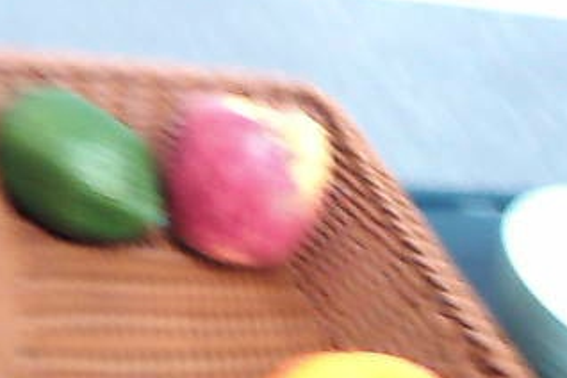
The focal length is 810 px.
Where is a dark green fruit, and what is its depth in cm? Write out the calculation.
Pixel: (75, 168)
Edge pixels: (43, 225), (114, 118)
Apparent size = √((114 - 43)² + (225 - 118)²) = 128 px
True size ≈ 5.6 cm
Distance = focal length · true size / apparent size = 810 · 5.6 / 128 = 35.4 cm
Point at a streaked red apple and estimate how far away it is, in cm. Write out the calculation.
Pixel: (250, 163)
Edge pixels: (167, 165), (322, 199)
Apparent size = √((322 - 167)² + (199 - 165)²) = 159 px
True size ≈ 6.9 cm
Distance = focal length · true size / apparent size = 810 · 6.9 / 159 = 35.2 cm
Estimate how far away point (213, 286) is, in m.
0.364
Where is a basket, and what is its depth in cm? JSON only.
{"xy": [36, 320], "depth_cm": 32.6}
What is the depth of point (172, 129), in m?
0.410
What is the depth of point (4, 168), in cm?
35.5
